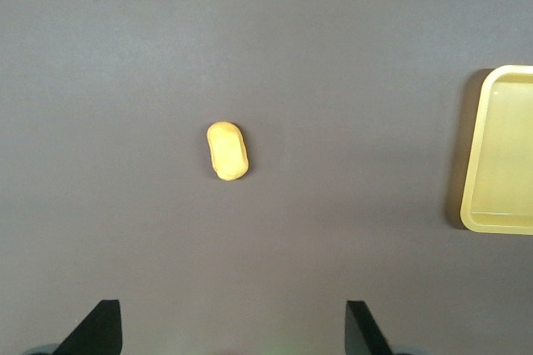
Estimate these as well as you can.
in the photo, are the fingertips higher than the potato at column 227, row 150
No.
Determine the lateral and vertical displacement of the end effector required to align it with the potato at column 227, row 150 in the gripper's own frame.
0.036m to the left / 0.073m up.
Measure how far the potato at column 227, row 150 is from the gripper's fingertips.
About 0.425m.
